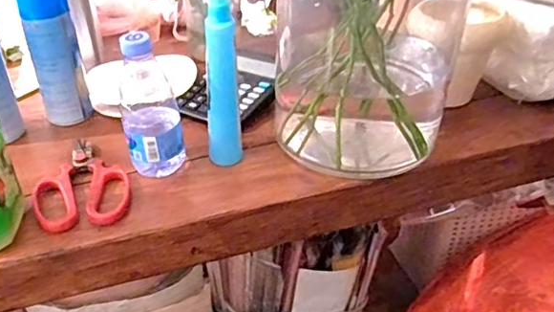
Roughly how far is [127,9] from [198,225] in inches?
24.33

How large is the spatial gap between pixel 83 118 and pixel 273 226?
315mm

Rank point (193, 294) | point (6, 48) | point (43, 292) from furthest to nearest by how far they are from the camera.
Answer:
point (6, 48)
point (193, 294)
point (43, 292)

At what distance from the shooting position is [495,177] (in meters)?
0.694

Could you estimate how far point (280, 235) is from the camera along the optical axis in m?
0.615

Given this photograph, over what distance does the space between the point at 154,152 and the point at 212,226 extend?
108 millimetres

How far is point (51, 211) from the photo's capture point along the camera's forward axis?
21.98 inches

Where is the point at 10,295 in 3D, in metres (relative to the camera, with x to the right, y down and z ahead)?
(-0.274, 0.143, 0.508)

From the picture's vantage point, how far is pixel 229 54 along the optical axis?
573mm

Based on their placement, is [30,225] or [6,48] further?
[6,48]

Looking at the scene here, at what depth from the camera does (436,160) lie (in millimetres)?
651

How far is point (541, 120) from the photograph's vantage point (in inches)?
29.43

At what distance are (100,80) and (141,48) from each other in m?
0.250

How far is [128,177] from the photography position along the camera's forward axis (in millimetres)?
606

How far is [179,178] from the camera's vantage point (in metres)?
0.619

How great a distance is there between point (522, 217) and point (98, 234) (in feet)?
3.310

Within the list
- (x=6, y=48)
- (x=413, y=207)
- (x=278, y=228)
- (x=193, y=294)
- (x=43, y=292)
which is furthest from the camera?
(x=6, y=48)

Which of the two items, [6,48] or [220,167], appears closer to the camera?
[220,167]

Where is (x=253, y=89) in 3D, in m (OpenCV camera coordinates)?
(-0.037, -0.090, 0.744)

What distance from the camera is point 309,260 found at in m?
0.808

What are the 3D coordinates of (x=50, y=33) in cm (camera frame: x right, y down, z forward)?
(-28.3, -15.2, 64.1)

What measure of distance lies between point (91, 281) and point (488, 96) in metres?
0.566

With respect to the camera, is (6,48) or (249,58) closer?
(249,58)
